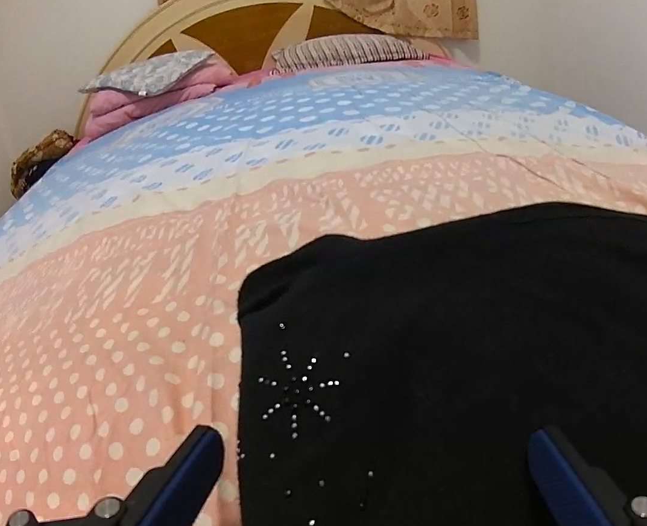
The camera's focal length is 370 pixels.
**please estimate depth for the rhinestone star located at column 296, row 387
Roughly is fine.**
approximately 12 centimeters

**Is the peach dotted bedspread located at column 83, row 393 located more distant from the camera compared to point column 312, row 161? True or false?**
false

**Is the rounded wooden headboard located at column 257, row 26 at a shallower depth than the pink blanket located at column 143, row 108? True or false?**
false

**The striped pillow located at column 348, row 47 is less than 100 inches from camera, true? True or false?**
true

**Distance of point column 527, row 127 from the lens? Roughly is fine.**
approximately 49 centimeters

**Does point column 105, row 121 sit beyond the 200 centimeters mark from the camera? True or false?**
false

